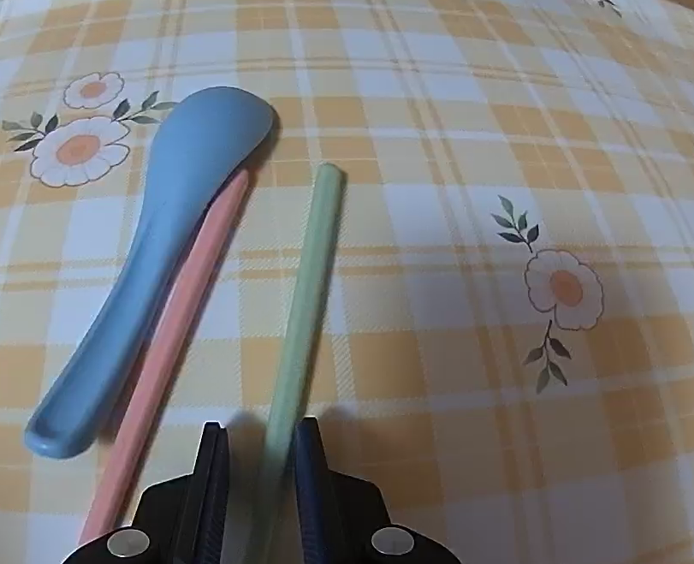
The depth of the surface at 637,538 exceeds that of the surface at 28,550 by 21 mm.
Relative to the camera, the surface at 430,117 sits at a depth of 202 mm.
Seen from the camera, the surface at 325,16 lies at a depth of 239 mm.
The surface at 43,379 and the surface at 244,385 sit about 57 mm from each other.
